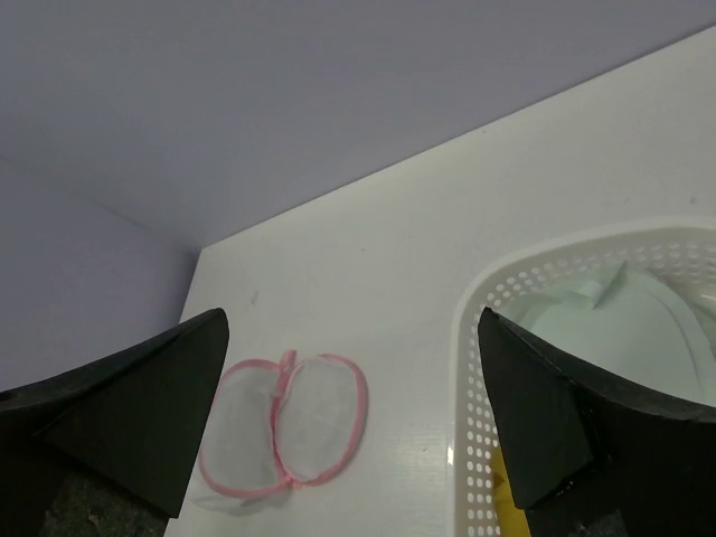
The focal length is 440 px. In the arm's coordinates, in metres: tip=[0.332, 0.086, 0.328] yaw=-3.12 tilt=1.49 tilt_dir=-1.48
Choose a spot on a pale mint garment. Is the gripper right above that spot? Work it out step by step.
Pale mint garment: pixel (612, 316)
Spot straight below the gripper: (607, 459)
Gap right in the image ~ 0.042 m
Gap up in the image ~ 0.099 m
Image right, in the arm's axes = (cos(yaw), sin(yaw)) = (cos(-3.12), sin(-3.12)) = (-1.000, -0.022)
Image up, in the arm's axes = (-sin(yaw), cos(yaw)) = (0.022, -1.000)
Move = gap right * image right + gap up * image up = 0.042 * (-1.000, -0.022) + 0.099 * (0.022, -1.000) = (-0.040, -0.100) m
Target = tip + move = (0.332, 0.086) + (-0.040, -0.100) = (0.292, -0.014) m
Length of the move = sqrt((-0.040)**2 + (-0.100)**2) = 0.108 m
Lined up (within 0.02 m)? 0.108 >= 0.02, so no
